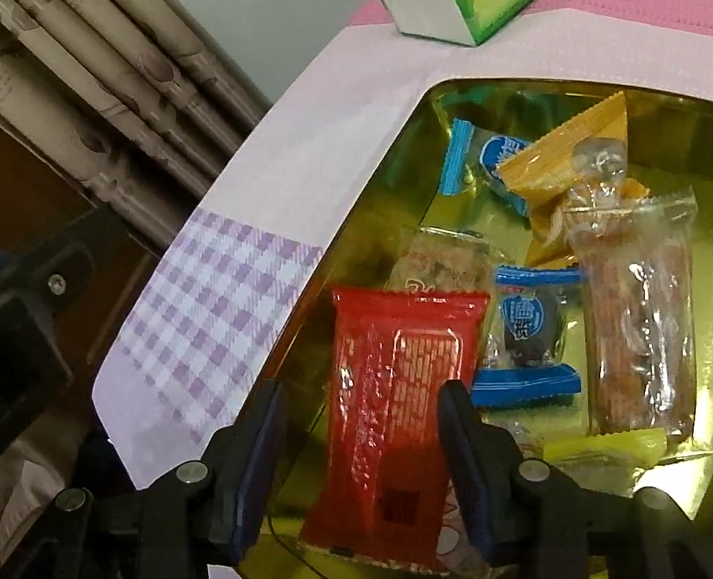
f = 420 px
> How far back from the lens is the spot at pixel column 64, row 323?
about 90.9 centimetres
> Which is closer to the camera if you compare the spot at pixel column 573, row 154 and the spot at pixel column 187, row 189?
the spot at pixel column 573, row 154
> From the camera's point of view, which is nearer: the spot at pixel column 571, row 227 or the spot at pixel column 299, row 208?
the spot at pixel column 571, row 227
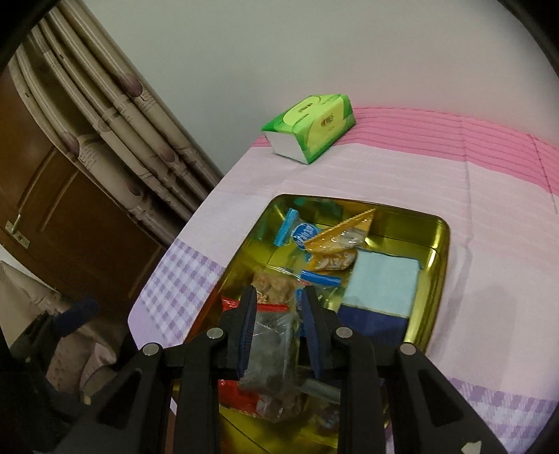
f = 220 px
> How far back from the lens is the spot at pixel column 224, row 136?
about 71.1 centimetres
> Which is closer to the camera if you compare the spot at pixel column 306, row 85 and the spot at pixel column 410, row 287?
the spot at pixel column 410, row 287
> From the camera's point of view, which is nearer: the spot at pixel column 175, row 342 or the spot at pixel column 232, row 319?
the spot at pixel column 232, row 319
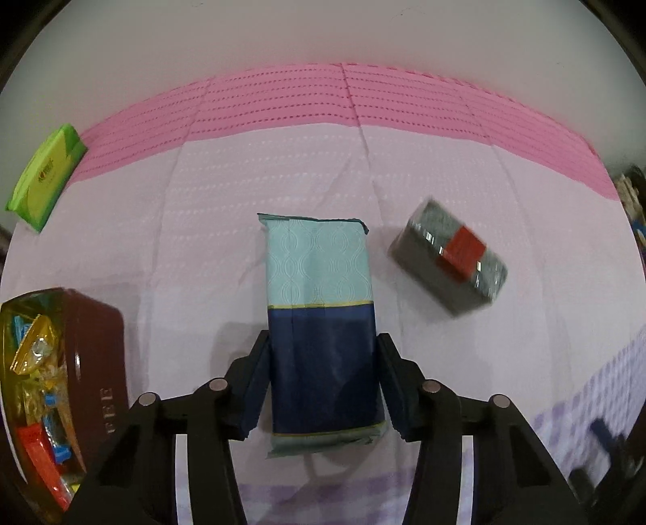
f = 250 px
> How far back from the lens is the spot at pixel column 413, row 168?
about 17.3 centimetres
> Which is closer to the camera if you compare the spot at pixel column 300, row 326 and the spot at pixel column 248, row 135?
the spot at pixel column 300, row 326
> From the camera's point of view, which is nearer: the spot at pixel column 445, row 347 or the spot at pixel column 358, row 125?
the spot at pixel column 445, row 347
